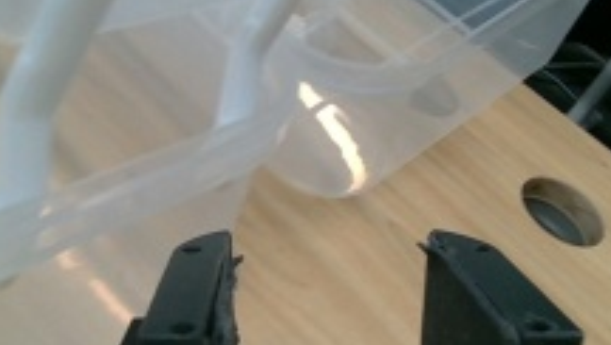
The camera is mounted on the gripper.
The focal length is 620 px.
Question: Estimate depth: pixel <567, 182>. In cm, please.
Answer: 35.3 cm.

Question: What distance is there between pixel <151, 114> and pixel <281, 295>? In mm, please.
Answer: 112 mm.

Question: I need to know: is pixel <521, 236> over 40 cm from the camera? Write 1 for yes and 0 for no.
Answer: 0

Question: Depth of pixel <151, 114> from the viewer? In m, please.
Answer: 0.293 m.

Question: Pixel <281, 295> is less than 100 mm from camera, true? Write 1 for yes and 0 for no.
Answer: 0

